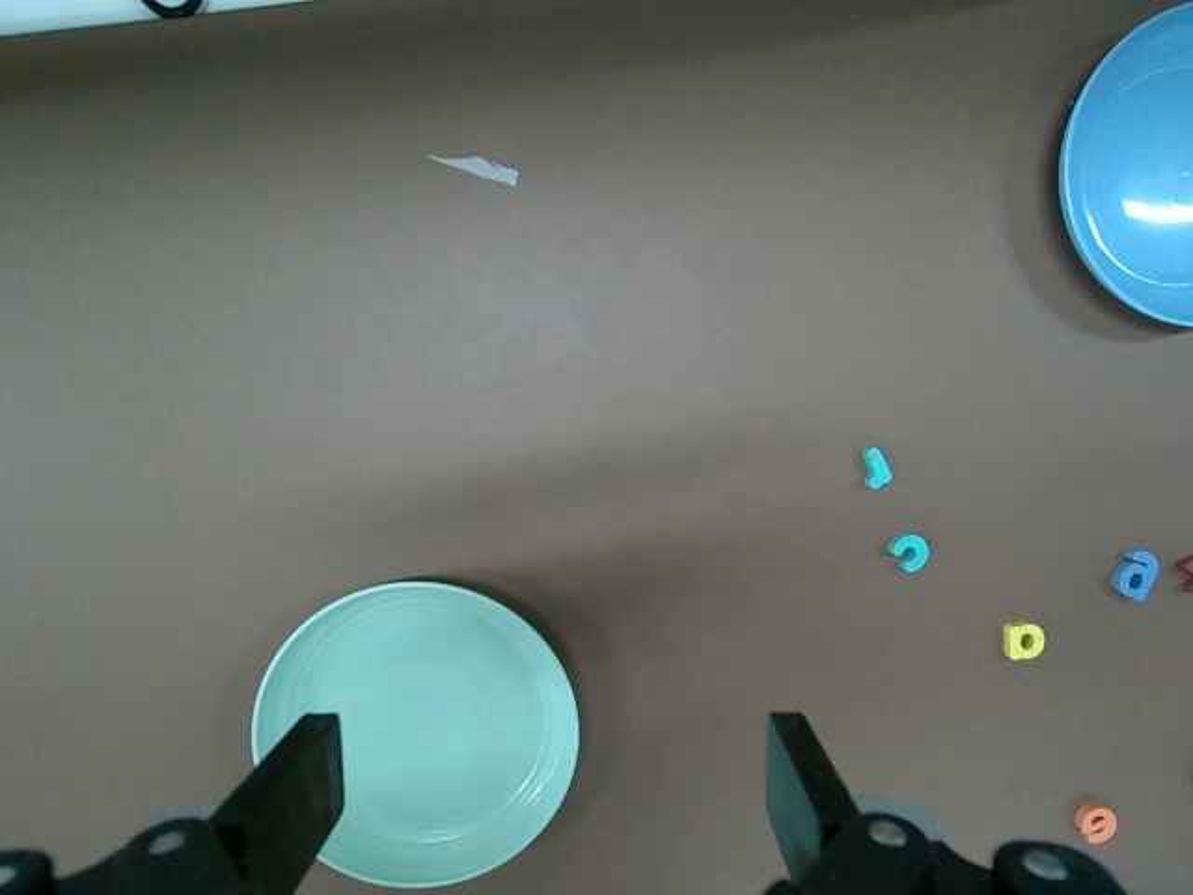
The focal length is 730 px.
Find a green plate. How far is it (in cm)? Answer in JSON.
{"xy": [450, 694], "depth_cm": 46.3}
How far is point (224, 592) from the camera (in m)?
0.45
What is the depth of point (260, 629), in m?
0.46
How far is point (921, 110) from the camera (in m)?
0.45
